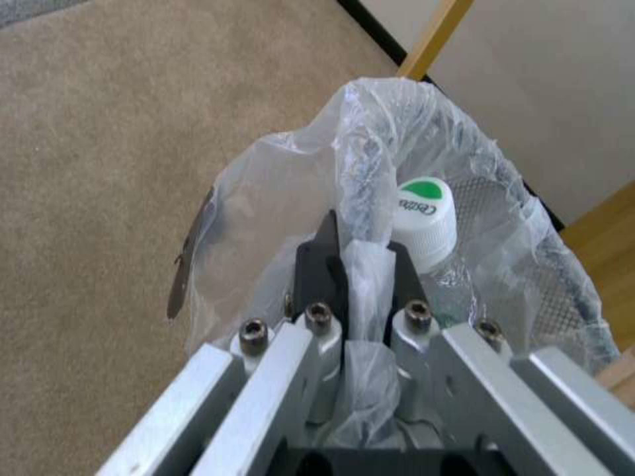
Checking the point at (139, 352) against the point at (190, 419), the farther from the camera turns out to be the point at (139, 352).
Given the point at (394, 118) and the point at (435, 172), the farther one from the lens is the point at (435, 172).
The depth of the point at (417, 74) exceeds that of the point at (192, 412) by 0.540 m.
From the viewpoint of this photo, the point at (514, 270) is 0.210 m away.
